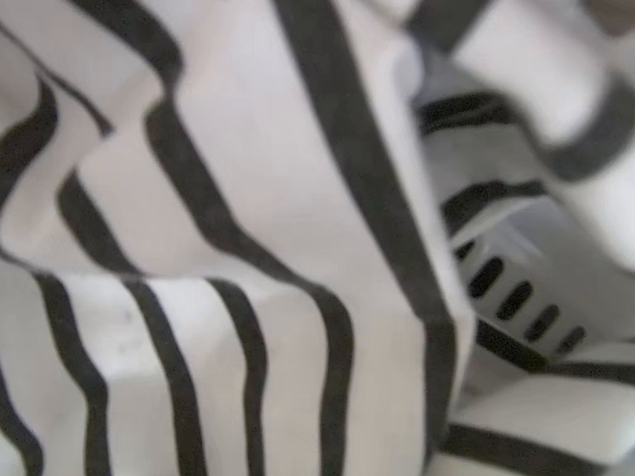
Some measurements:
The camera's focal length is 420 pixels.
What's the depth to the spot at pixel x=217, y=233? (Unit: cm)
=> 5.1 cm
nearer the camera? the spot at pixel x=25, y=393 or the spot at pixel x=271, y=141
=> The spot at pixel x=271, y=141
Next, the distance between the spot at pixel x=157, y=64 and the spot at pixel x=217, y=233. (Unit: cm)
=> 1.8 cm
Camera distance of the spot at pixel x=157, y=64? (Unit: cm)
=> 4.8 cm
How far is the spot at pixel x=481, y=183 from me, looking through this camera? (Unit: cm)
=> 7.9 cm
Need depth of the spot at pixel x=28, y=316 from the camera. (Unit: cm)
=> 8.6 cm
What's the z-distance of the spot at pixel x=552, y=455 from the camera? (Unit: cm)
=> 6.0 cm
